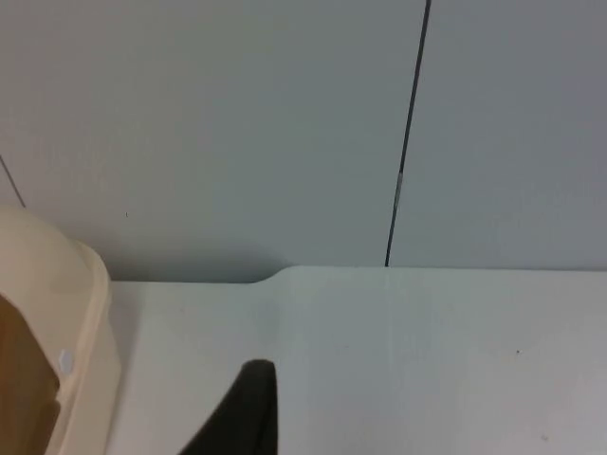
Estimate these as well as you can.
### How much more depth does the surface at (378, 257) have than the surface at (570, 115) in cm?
16.4

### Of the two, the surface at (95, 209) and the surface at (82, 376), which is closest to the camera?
surface at (82, 376)

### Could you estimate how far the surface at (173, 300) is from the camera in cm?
64.8

